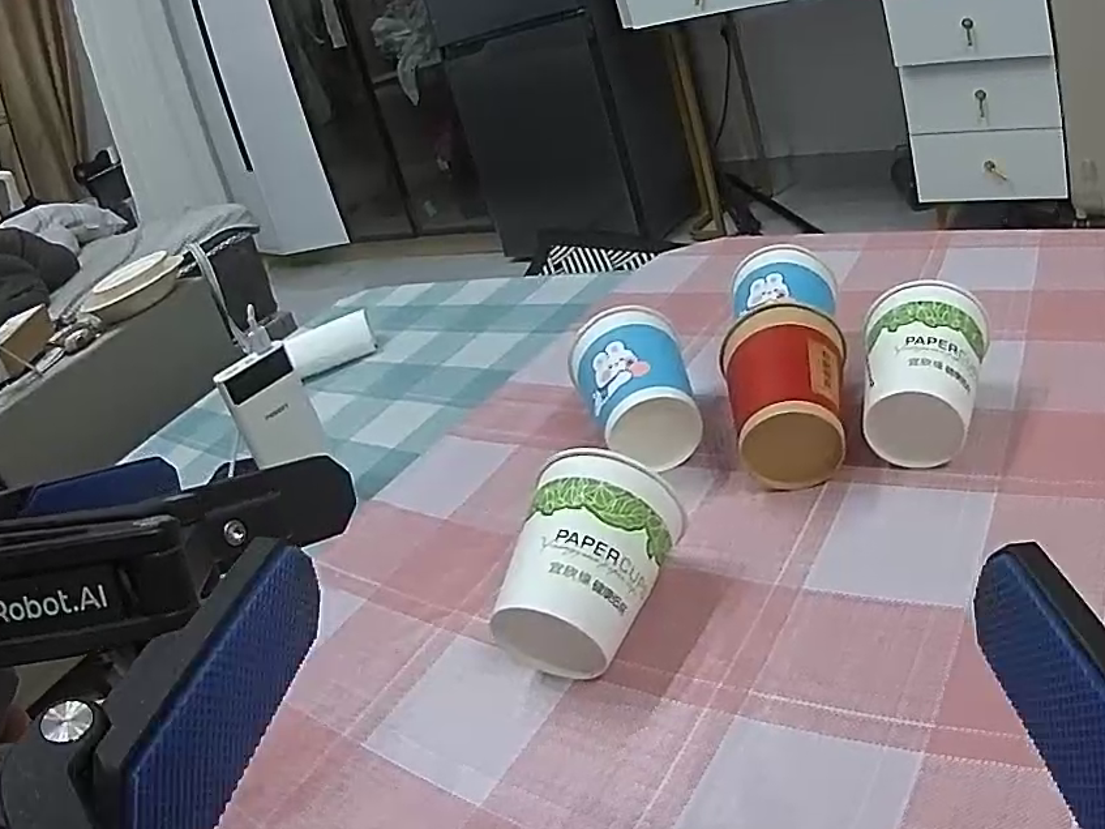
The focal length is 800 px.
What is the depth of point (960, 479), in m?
0.380
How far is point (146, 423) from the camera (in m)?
1.018
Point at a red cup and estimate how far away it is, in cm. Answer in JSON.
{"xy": [787, 354], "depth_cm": 42.0}
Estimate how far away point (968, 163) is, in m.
1.666
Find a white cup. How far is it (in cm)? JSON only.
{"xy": [598, 537], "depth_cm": 32.8}
